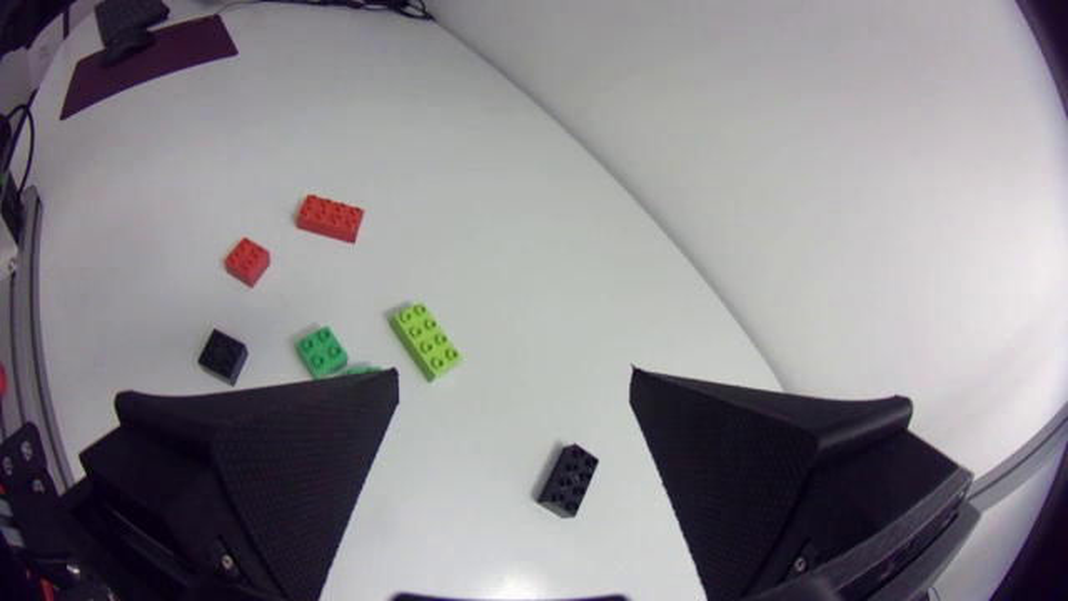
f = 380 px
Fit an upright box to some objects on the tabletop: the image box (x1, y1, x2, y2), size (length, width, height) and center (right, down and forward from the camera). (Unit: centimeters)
red toy brick: [225, 237, 270, 287]; [3.8, 3.2, 2.3]; [-24.6, -2.7, 25.9] cm
black toy brick: [537, 444, 599, 518]; [6.3, 3.7, 2.3]; [3.0, 16.2, 31.2] cm
lime green toy brick: [390, 304, 461, 381]; [6.4, 3.2, 2.3]; [-9.5, 3.7, 31.6] cm
red toy brick: [297, 194, 364, 242]; [6.2, 3.0, 2.3]; [-19.9, -7.6, 32.6] cm

